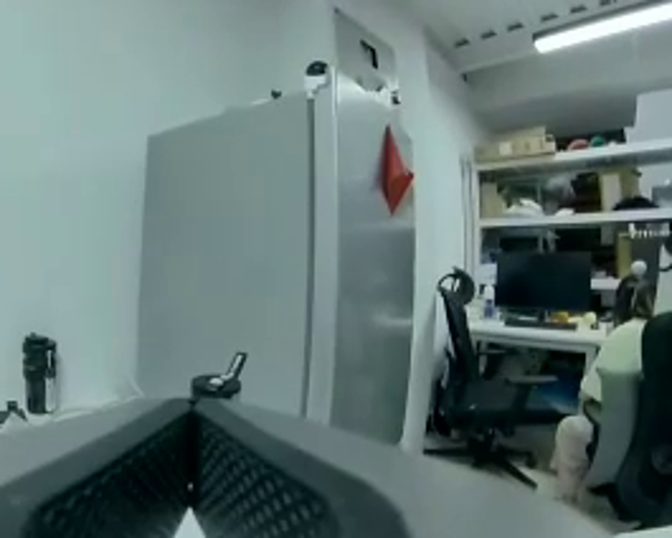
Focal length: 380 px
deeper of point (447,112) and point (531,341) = point (447,112)
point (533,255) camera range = 2.59 metres
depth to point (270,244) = 0.71 metres
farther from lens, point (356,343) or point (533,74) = point (533,74)
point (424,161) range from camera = 1.93 metres
